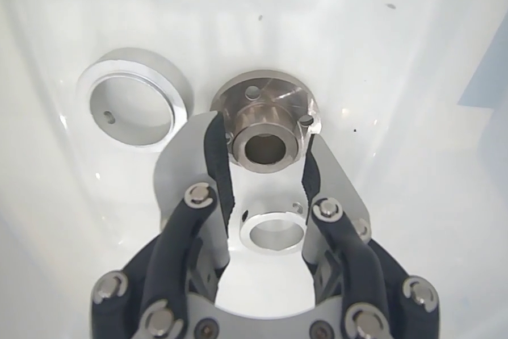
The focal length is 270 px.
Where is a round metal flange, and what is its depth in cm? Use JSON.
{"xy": [271, 114], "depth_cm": 12.0}
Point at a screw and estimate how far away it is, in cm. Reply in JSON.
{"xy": [321, 331], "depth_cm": 6.0}
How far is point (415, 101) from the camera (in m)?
0.14
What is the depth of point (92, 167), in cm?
16.2
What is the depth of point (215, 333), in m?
0.06
